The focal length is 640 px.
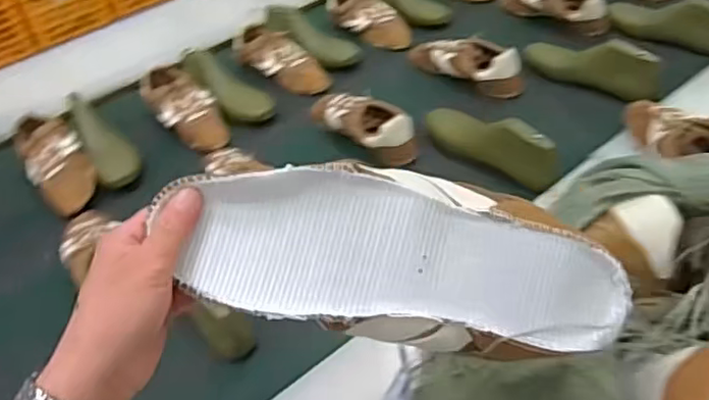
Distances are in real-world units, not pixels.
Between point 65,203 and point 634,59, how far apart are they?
101.0 centimetres

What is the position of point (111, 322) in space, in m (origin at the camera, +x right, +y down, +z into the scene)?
(-0.126, 0.064, 0.334)

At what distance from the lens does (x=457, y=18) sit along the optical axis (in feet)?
4.893

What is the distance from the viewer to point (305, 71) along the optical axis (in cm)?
130.1

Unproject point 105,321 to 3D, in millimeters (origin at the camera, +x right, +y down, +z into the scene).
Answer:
(-129, 63, 334)

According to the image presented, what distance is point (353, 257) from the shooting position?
0.371 m

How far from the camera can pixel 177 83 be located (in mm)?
1270

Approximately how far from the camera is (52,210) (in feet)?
3.560

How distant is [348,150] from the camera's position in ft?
3.697

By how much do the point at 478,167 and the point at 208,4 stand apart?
84.6cm

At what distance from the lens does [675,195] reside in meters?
0.563

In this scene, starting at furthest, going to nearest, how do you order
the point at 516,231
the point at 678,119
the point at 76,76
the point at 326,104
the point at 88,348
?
the point at 76,76 → the point at 326,104 → the point at 678,119 → the point at 516,231 → the point at 88,348

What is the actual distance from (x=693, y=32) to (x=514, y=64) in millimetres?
365

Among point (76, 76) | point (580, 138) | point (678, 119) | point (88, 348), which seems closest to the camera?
point (88, 348)

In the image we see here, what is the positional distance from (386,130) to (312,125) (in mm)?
193

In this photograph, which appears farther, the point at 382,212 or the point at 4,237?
the point at 4,237

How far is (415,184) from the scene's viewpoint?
374 millimetres

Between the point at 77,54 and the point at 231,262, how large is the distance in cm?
118.4

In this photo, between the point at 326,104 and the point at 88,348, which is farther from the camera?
the point at 326,104

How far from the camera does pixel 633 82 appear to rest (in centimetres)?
111.6

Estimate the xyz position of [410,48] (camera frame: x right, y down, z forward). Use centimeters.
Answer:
(11.9, -32.6, 138.4)

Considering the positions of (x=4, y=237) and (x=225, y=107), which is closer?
(x=4, y=237)

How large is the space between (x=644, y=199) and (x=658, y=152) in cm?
43.6
